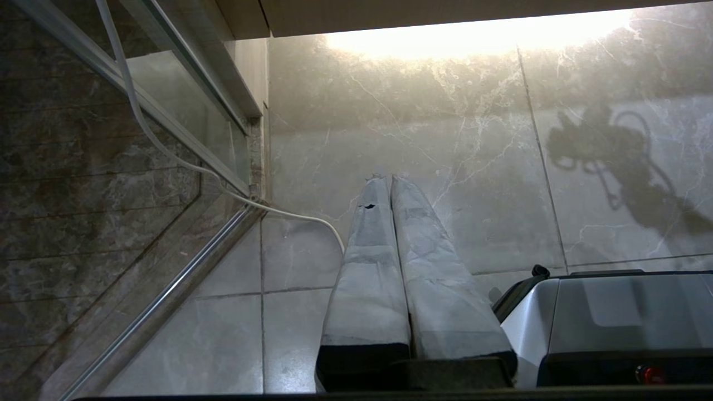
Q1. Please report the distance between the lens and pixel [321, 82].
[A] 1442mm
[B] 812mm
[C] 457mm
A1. B

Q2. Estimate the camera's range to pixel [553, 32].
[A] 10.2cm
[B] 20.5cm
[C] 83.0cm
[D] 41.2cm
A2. C

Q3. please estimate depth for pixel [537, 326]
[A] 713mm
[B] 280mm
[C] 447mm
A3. C

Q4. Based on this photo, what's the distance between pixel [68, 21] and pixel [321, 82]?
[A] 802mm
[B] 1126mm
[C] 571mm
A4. C

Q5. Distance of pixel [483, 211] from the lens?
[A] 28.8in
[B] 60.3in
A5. A

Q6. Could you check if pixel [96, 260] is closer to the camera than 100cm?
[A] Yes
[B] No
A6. A

